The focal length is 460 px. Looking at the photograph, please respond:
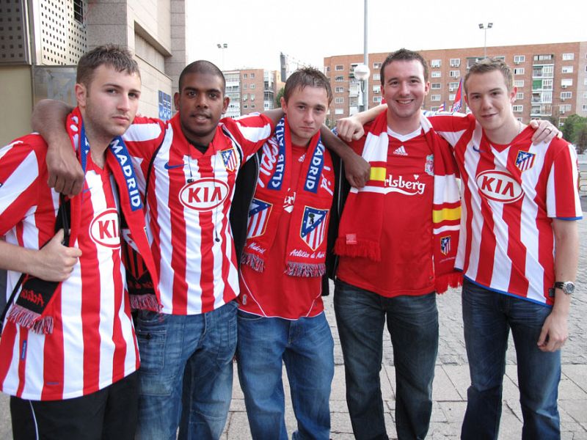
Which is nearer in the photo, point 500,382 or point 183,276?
point 183,276

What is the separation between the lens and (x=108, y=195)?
6.68 feet

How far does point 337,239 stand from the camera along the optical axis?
2795 mm

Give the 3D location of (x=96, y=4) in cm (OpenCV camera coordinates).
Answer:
(-322, -352, 746)

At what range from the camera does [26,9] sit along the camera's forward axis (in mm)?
5594

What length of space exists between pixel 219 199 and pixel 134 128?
1.79 feet

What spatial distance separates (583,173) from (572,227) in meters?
26.5

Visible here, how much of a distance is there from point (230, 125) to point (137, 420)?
161 cm

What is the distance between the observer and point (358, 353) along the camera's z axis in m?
2.79

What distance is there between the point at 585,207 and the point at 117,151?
20.4m

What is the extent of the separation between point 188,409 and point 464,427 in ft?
5.49

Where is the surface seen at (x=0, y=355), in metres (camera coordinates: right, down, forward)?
(-1.17, 0.54, 1.82)

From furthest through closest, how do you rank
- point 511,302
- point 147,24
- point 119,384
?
point 147,24, point 511,302, point 119,384

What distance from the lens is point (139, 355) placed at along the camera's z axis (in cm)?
221

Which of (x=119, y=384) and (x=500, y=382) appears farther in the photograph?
(x=500, y=382)

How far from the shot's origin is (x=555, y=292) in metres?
2.45

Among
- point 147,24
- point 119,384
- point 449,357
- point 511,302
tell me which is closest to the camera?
point 119,384

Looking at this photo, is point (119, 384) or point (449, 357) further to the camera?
point (449, 357)

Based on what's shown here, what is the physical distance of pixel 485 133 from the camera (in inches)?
106

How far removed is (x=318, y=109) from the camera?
2641 millimetres

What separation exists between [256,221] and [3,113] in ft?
17.8

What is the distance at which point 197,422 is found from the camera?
2508 millimetres

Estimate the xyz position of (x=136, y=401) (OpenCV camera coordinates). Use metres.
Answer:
(-0.73, 0.84, 2.12)
